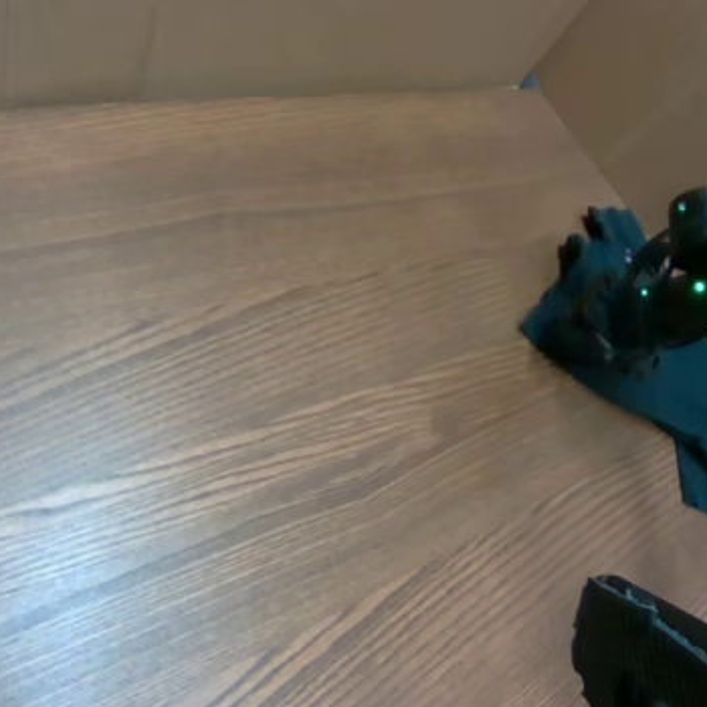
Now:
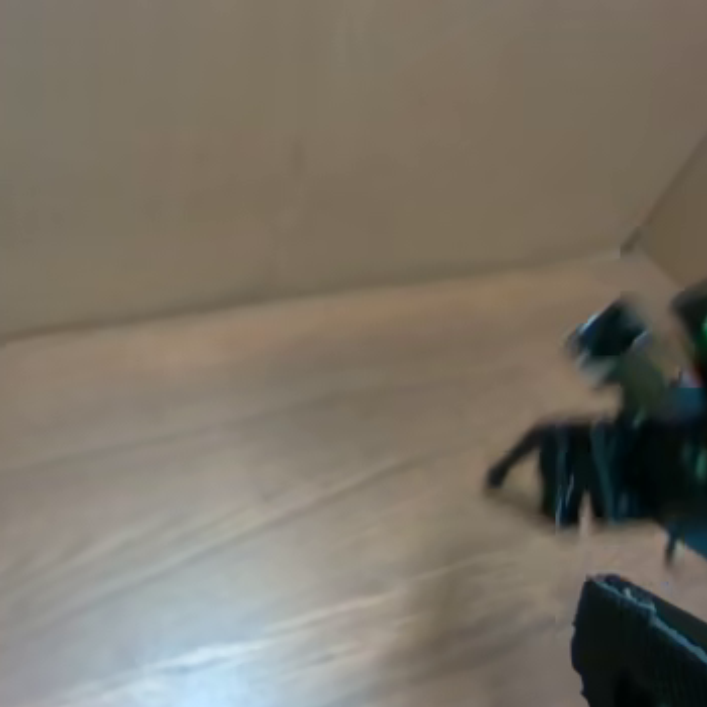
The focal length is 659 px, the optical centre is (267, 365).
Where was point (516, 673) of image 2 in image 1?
[394, 504]
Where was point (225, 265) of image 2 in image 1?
[89, 46]
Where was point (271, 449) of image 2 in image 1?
[145, 271]
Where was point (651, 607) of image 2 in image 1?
on the gripper
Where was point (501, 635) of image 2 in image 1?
[382, 467]
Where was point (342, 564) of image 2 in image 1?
[223, 398]
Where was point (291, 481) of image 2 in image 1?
[168, 308]
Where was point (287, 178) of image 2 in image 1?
out of view
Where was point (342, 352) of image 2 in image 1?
[227, 167]
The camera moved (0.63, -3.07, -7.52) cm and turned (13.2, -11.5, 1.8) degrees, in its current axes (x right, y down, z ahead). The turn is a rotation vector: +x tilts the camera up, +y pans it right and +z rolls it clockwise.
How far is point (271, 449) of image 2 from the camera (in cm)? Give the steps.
Same point in image 1: (145, 271)
Lens distortion: small
With the camera's turn undone = (145, 271) rotated by (-13.2, 11.5, -1.8) degrees = (279, 426)
Shift in y = 426 - 449 = -23 px
Pixels from centre = 426 - 365 = 61 px
Depth = (focal length · move down - pixels from centre · move ahead) / shift = (659 · (-3.07) - 61 · (-7.52)) / (-23) = (-2023.13 - (-458.72)) / (-23) = -1564.41 / (-23) = 68.0 cm
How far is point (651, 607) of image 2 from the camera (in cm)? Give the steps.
Same point in image 1: it moves with the camera, so can't triangulate
Estimated depth ≈ 8.0 cm
